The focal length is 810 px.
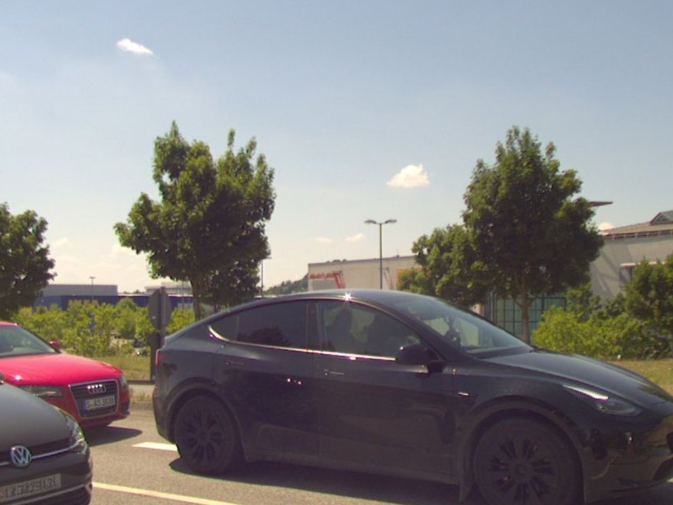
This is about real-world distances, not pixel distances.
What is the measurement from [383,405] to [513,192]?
24625mm

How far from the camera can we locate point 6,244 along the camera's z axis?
35.7 metres

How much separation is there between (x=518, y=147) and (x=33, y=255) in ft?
75.7

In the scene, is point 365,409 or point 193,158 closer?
point 365,409

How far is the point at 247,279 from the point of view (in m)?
38.4

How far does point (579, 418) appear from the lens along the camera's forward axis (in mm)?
5552

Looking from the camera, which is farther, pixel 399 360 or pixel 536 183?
pixel 536 183

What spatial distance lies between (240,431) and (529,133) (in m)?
24.9

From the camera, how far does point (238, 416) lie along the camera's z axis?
6939 mm

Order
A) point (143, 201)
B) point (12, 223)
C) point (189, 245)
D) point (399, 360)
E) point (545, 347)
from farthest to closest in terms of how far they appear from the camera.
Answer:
point (12, 223) > point (189, 245) > point (143, 201) > point (545, 347) > point (399, 360)

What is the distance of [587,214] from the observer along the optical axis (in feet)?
98.7

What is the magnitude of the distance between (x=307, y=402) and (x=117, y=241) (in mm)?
22390

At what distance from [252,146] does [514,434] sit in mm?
25226

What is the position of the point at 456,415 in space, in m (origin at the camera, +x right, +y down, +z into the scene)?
(0.85, 1.14, 5.89)

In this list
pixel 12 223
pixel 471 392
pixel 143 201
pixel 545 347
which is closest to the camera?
pixel 471 392

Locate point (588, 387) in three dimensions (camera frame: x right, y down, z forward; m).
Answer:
(1.71, 0.91, 5.70)

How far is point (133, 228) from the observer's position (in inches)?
1089

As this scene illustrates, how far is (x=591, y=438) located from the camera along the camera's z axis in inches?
218

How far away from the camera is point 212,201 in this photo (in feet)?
91.6

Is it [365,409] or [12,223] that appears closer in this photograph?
[365,409]

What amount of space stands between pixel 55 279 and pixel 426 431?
115 feet

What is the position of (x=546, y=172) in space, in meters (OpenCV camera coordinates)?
(7.43, -2.73, 30.03)

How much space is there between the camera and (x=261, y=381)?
6799 mm
